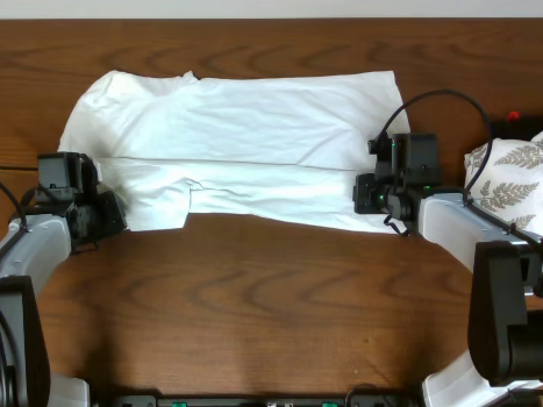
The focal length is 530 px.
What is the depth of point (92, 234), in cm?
80.0
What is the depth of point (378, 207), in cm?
85.1
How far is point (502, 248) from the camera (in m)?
0.48
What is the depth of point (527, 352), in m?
0.46
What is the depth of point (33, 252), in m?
0.55
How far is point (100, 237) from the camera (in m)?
0.83
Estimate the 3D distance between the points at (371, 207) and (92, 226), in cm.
44.2
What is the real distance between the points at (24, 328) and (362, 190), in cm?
58.2
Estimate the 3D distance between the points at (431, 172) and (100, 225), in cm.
48.9
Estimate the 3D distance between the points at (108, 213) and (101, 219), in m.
0.02
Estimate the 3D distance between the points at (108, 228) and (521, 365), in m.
0.58
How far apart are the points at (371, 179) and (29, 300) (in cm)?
58.1
